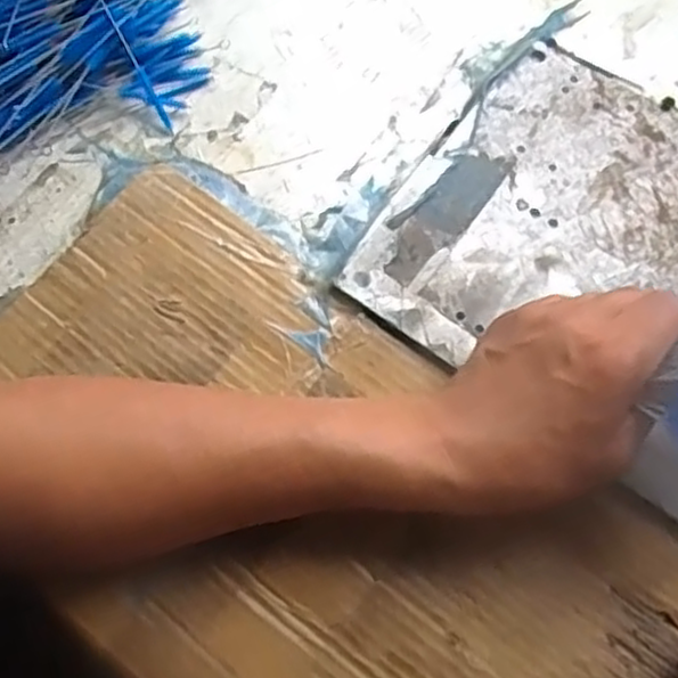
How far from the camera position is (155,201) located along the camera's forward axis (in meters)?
0.45

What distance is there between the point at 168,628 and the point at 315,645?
0.223 ft

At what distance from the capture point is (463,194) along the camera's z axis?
18.51 inches

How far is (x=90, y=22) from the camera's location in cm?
44.8

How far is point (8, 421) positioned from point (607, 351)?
0.26 metres

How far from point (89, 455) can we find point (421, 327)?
190mm

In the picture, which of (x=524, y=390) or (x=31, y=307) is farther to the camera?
(x=31, y=307)

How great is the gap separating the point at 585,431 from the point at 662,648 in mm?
116

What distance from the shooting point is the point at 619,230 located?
47.5cm

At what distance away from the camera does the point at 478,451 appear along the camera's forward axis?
36.5cm

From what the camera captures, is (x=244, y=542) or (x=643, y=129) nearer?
(x=244, y=542)

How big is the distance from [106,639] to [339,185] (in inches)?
10.91

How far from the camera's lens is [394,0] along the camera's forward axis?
53.6 cm

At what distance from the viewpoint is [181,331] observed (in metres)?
0.43

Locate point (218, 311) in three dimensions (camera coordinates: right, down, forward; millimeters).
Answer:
(-67, -15, 432)

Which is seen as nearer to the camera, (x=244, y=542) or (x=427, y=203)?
(x=244, y=542)

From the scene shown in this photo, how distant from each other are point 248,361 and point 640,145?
0.899 feet

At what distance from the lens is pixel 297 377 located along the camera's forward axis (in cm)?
42.4

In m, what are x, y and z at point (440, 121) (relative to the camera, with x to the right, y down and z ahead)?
(0.064, -0.139, 0.502)

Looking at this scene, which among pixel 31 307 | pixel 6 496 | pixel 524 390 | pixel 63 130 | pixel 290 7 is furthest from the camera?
pixel 290 7

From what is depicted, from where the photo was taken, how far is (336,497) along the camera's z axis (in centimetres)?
36.5

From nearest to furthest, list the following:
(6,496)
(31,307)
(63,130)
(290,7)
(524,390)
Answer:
(6,496), (524,390), (31,307), (63,130), (290,7)

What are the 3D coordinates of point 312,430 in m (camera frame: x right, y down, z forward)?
(-0.013, 0.040, 0.361)
